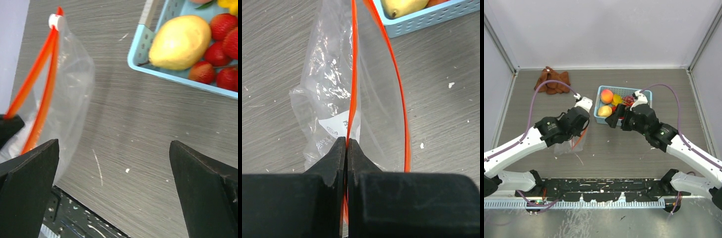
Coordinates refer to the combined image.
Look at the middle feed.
the bag at pixel [331, 94] depth estimate	28 centimetres
the surface at [403, 104] range from camera	32 centimetres
the surface at [257, 32] camera depth	35 centimetres
closest between the surface at [372, 192] and the surface at [430, 45]	The surface at [372, 192]
